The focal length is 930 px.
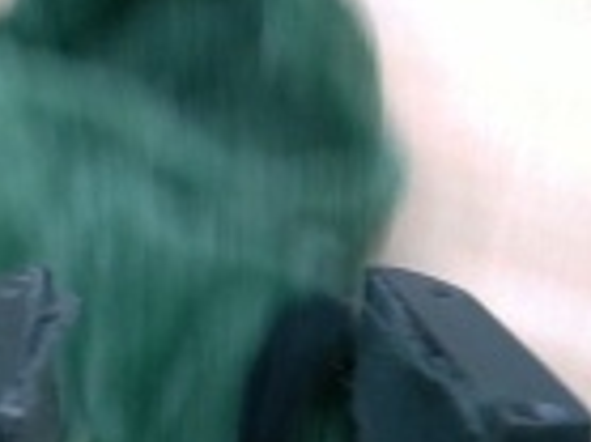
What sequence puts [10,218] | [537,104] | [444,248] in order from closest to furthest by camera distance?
[10,218], [444,248], [537,104]

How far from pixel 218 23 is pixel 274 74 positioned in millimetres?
19

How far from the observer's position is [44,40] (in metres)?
0.211

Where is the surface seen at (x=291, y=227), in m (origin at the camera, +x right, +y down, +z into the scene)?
(-0.001, 0.001, 0.172)

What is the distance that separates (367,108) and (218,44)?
3.4 cm

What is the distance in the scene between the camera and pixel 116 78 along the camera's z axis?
0.653 feet

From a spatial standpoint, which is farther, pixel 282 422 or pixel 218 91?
pixel 218 91

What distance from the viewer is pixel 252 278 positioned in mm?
160

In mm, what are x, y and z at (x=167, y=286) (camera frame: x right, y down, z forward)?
(-22, 11, 159)

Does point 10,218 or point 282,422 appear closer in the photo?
point 282,422

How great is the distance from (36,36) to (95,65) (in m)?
0.021

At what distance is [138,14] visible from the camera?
20.8cm

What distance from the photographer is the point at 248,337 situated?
0.150 meters

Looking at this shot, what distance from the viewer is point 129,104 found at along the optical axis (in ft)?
0.630

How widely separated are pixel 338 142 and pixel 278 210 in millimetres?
22

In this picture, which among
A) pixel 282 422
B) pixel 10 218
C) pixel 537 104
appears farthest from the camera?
pixel 537 104

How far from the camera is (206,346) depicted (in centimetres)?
15.2

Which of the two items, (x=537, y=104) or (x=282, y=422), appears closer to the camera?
(x=282, y=422)

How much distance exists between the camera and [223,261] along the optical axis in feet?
0.528

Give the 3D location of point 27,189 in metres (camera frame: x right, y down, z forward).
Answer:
(-0.051, -0.006, 0.173)

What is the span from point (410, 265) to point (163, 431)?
65mm

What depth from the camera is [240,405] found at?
0.145 metres

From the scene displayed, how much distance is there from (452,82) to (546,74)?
2.0cm
